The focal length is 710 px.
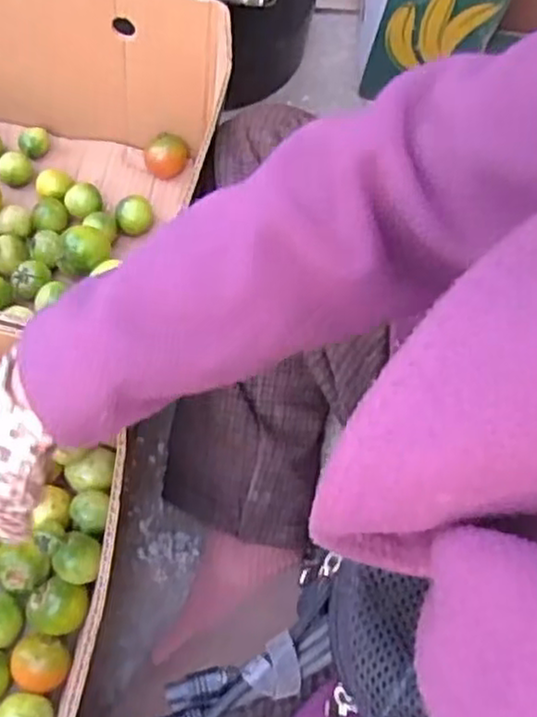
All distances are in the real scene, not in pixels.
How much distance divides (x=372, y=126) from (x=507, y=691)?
21.5 cm

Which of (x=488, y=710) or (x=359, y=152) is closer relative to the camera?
(x=488, y=710)

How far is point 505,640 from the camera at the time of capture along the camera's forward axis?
177 mm

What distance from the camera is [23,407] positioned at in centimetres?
34.0

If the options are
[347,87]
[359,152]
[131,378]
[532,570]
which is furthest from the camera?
[347,87]

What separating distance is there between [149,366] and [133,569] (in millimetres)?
304

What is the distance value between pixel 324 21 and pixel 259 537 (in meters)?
0.691

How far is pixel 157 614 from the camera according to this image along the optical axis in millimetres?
572

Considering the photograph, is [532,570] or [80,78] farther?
[80,78]

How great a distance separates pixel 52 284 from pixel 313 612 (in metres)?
0.410

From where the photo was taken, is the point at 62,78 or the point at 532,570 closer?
the point at 532,570

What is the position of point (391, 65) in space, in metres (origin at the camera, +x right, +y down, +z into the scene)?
(0.142, -0.346, 0.819)

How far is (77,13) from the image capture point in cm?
61.1

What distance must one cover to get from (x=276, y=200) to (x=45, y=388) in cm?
14.0

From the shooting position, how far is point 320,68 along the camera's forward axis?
86.8 cm

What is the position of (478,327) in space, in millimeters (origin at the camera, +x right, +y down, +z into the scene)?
(52, -9, 184)

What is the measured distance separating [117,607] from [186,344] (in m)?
0.315

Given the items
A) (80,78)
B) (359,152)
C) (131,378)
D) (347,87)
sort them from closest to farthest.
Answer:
(359,152) → (131,378) → (80,78) → (347,87)

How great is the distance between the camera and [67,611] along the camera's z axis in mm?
517

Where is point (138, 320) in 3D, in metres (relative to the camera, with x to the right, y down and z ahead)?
(-0.061, -0.019, 0.327)

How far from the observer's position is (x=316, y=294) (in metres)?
0.337

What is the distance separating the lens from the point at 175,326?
33.0 centimetres

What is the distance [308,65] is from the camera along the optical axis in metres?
0.871
